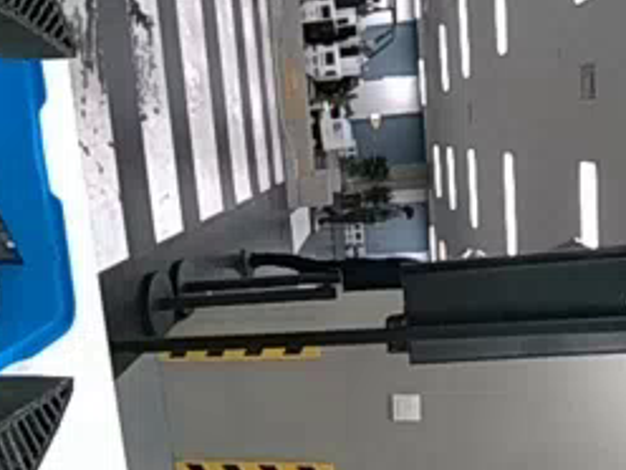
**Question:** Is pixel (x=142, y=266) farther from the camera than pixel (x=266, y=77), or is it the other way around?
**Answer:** pixel (x=266, y=77)

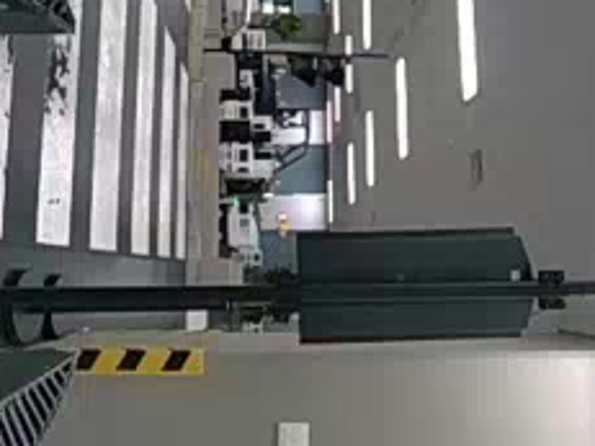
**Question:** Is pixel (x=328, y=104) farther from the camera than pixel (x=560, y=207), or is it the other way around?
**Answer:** pixel (x=328, y=104)

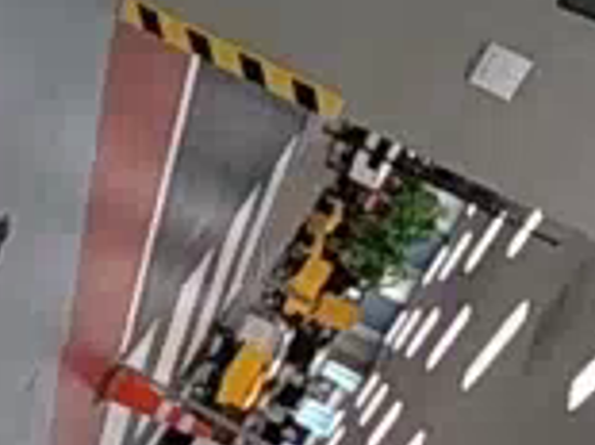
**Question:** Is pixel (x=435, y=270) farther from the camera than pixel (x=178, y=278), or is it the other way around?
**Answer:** pixel (x=435, y=270)

